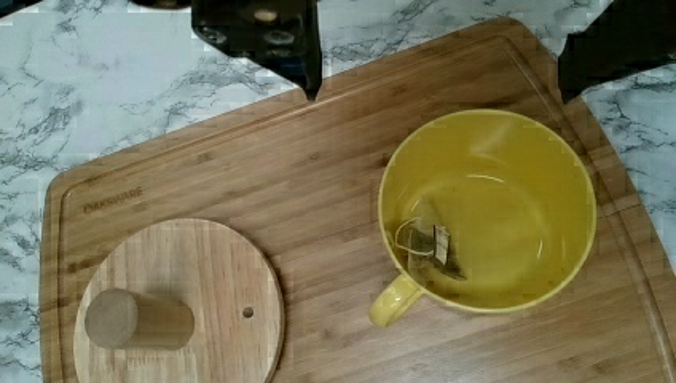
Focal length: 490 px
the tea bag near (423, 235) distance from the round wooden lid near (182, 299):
161 mm
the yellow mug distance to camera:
317 mm
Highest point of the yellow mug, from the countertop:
96 mm
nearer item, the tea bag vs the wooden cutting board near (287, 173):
the tea bag
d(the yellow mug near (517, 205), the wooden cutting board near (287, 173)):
163 mm
